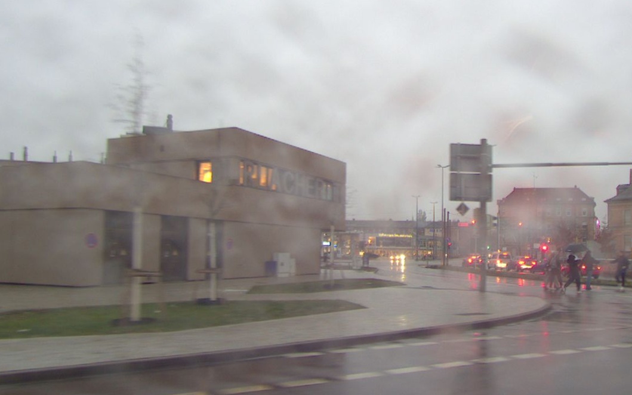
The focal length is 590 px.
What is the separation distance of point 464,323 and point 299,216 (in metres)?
25.2

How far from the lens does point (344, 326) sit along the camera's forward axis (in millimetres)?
10366

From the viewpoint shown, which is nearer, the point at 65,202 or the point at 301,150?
the point at 65,202

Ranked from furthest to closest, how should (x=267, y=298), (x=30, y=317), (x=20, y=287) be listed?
(x=20, y=287) → (x=267, y=298) → (x=30, y=317)

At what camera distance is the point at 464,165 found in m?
24.8

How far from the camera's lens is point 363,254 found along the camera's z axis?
60.1 metres

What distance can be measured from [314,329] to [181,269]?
1857 cm

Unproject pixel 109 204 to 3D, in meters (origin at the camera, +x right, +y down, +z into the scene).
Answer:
(-8.03, 0.30, 23.78)

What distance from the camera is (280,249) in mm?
33443

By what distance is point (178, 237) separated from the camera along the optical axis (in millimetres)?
27570

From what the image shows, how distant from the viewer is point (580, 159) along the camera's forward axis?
25269 mm

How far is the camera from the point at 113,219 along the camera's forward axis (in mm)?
23473

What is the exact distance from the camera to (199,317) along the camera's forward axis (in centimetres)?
1220

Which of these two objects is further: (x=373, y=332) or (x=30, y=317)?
(x=30, y=317)

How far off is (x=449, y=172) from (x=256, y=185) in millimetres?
11912

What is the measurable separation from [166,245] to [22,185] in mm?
6040

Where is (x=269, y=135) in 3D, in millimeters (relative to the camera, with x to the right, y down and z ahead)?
(-2574, -3360, 33798)

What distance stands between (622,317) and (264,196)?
40736mm

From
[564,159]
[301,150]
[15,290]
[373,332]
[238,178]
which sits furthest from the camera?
[301,150]

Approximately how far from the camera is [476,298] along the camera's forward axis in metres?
17.1

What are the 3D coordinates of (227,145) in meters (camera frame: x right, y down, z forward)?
(-4.49, -2.55, 30.90)

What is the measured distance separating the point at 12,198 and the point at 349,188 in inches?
531

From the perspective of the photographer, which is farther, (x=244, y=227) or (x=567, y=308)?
(x=244, y=227)
